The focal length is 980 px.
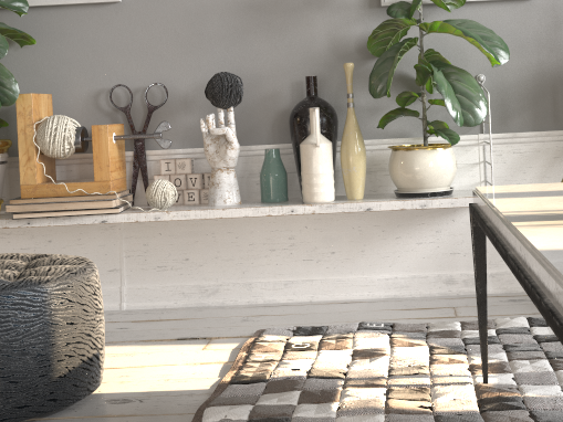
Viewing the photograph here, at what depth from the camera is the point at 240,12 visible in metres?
3.66

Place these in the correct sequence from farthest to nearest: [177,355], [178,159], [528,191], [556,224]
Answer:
[178,159]
[177,355]
[528,191]
[556,224]

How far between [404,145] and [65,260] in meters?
1.36

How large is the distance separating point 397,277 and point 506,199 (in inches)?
66.5

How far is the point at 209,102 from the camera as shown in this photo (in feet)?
12.2

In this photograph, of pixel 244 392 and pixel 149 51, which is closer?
pixel 244 392

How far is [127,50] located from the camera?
373cm

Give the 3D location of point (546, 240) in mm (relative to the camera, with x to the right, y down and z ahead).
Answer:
(384, 43, 1402)

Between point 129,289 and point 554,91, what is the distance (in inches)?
69.5

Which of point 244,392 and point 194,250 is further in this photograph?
point 194,250

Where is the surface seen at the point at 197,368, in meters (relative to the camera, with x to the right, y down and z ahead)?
(-0.24, 0.44, 2.87)

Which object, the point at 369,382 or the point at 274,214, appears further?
the point at 274,214

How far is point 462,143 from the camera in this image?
3601mm

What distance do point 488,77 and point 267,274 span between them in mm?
1115

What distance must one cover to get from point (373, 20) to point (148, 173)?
1029 mm

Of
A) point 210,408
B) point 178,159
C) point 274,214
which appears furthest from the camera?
point 178,159

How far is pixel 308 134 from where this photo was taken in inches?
137

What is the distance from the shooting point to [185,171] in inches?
144

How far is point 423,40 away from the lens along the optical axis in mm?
3592

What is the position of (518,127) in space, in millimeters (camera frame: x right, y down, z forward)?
(883, -309, 3585)

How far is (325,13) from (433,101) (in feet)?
1.84

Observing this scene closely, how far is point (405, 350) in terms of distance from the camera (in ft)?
9.17

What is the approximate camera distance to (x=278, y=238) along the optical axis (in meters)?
3.73
